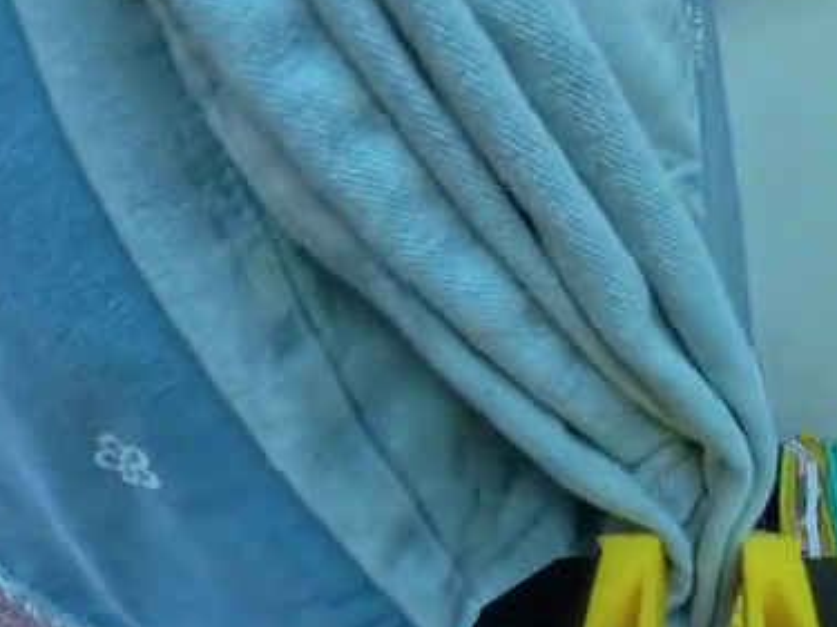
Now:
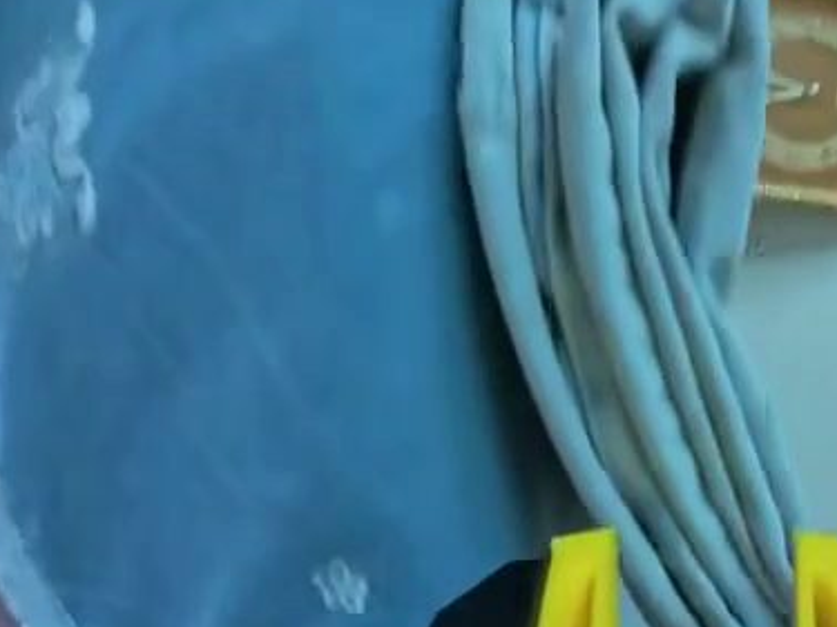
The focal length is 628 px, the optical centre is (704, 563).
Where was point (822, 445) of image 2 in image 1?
out of view
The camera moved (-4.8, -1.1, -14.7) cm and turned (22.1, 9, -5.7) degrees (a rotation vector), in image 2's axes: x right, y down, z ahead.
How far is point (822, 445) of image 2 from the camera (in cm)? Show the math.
Match in image 1: out of view, so can't triangulate
Depth by eye ≈ 177.8 cm
